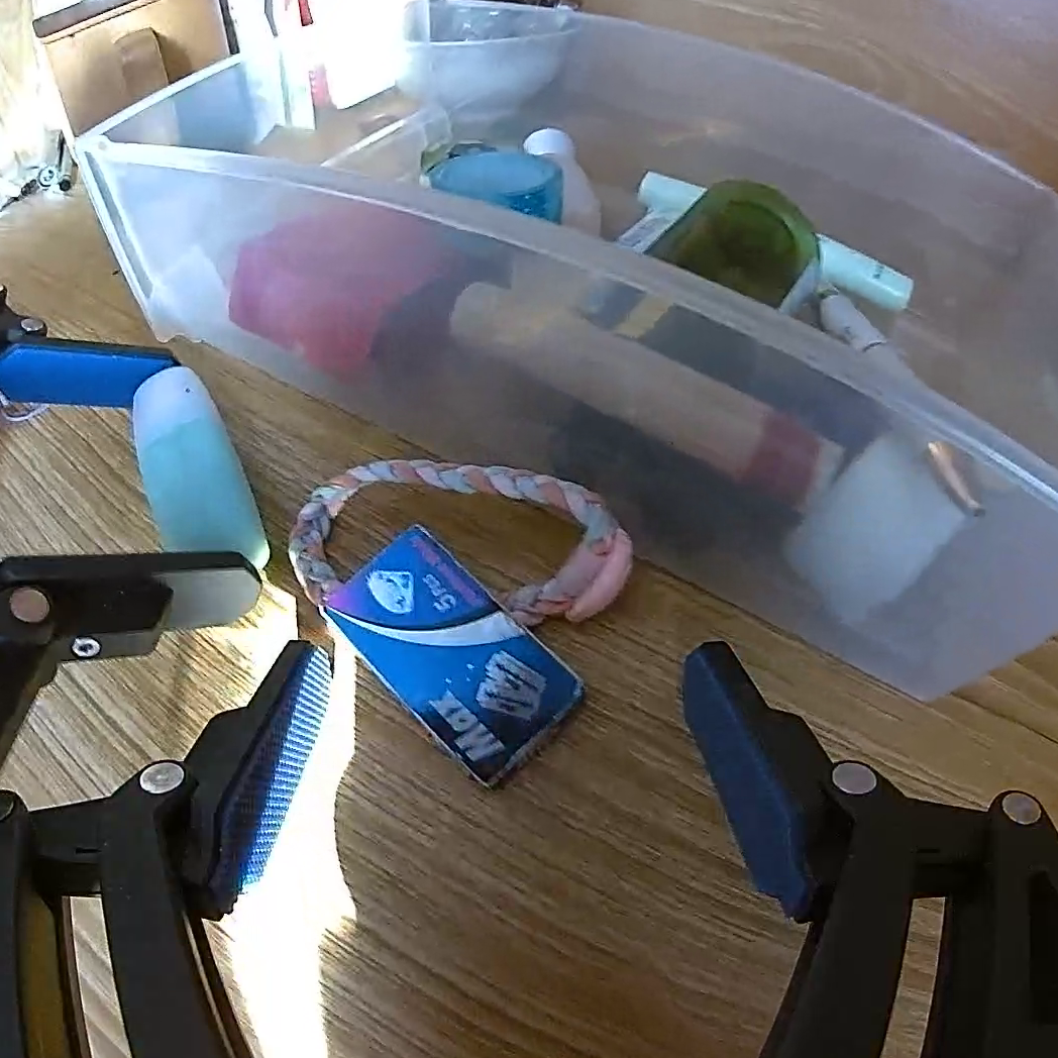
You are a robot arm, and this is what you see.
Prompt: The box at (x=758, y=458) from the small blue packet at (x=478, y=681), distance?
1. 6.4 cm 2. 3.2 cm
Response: 1

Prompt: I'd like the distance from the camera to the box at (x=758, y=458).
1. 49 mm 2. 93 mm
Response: 2

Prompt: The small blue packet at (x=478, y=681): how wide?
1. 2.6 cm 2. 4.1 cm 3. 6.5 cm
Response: 1

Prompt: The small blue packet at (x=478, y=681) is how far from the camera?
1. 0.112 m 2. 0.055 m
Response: 1

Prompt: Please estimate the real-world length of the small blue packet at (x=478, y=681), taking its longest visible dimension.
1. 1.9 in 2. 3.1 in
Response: 1

